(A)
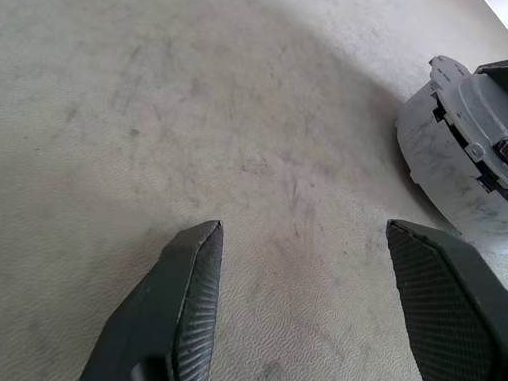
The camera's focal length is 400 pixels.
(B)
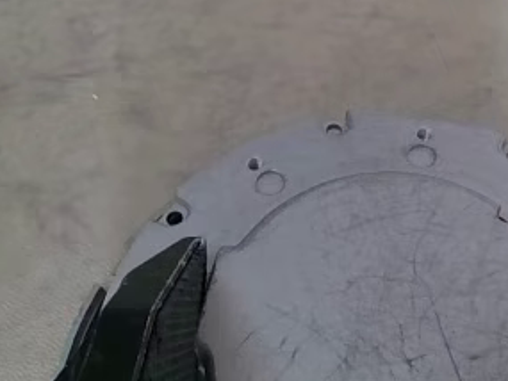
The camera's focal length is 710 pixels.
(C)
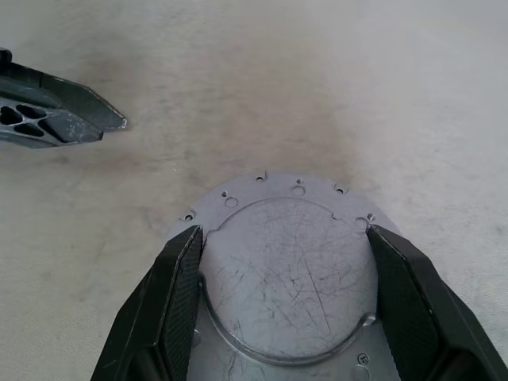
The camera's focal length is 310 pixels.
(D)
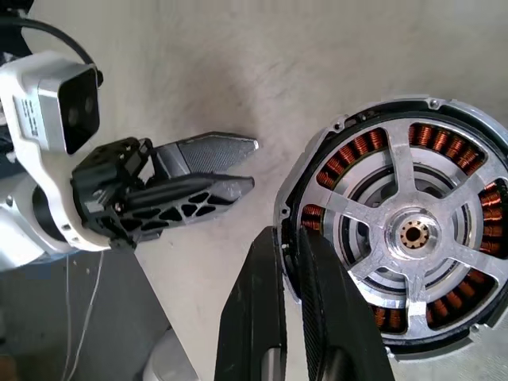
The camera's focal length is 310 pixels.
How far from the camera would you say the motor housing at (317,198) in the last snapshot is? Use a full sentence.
The estimated depth of the motor housing at (317,198) in the last snapshot from the camera is 3.9 inches.
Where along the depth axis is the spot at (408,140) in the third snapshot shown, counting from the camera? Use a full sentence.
Looking through the camera, the spot at (408,140) in the third snapshot shown is about 6.2 inches away.
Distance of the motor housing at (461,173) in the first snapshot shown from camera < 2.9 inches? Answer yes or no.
No
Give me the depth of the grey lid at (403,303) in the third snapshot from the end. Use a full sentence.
As far as I can tell, the grey lid at (403,303) in the third snapshot from the end is 3.9 inches from the camera.
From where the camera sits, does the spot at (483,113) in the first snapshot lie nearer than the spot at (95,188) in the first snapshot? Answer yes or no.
No
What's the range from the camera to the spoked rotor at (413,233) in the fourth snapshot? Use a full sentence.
In camera coordinates, the spoked rotor at (413,233) in the fourth snapshot has a depth of 3.7 inches.
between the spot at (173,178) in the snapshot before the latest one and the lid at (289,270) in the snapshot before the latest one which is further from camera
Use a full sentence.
Of the spot at (173,178) in the snapshot before the latest one and the lid at (289,270) in the snapshot before the latest one, the camera is farther from the spot at (173,178) in the snapshot before the latest one.
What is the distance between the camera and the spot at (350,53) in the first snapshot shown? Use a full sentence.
The distance from the camera to the spot at (350,53) in the first snapshot shown comes out to 6.8 inches.
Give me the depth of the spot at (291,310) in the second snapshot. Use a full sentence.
The estimated depth of the spot at (291,310) in the second snapshot from the camera is 4.0 inches.
